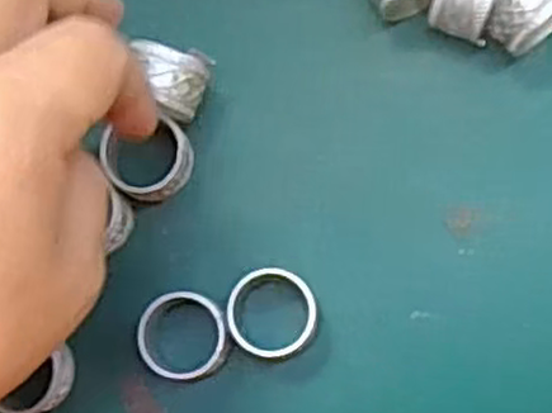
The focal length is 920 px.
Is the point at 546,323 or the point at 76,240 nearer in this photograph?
the point at 76,240

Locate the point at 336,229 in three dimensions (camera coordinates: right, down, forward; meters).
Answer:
(0.019, 0.008, 0.294)

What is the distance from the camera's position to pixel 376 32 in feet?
1.000

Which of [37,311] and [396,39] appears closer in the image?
[37,311]

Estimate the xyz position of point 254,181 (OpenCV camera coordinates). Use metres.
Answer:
(-0.007, -0.008, 0.298)

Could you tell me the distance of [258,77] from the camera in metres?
0.307

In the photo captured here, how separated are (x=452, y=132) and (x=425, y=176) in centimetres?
1.6

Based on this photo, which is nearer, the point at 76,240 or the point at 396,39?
the point at 76,240

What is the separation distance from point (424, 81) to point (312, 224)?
58mm

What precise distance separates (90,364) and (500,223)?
0.140 meters

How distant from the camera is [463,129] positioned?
29.6 cm

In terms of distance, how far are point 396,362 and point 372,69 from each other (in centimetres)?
9.5

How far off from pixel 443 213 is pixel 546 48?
0.061m

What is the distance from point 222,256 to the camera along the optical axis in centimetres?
29.5

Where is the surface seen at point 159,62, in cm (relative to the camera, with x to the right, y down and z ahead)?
(-3.6, -4.4, 28.3)

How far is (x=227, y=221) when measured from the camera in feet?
0.972

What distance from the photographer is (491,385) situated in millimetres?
285

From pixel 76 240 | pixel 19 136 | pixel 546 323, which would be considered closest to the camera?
pixel 19 136

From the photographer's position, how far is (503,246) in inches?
11.49

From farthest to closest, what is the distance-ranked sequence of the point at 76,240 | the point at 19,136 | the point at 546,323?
the point at 546,323
the point at 76,240
the point at 19,136

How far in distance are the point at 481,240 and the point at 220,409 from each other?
0.099 m

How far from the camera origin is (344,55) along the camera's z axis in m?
0.305

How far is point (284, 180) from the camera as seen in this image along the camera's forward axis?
0.973ft
